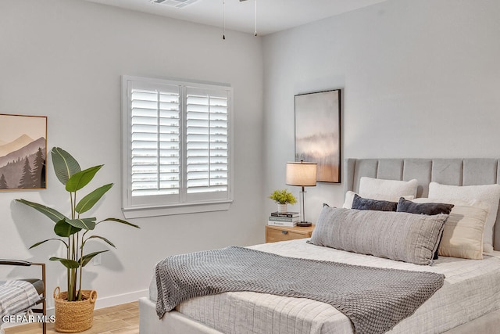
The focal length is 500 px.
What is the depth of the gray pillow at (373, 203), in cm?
373.7
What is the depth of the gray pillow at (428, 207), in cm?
340.8
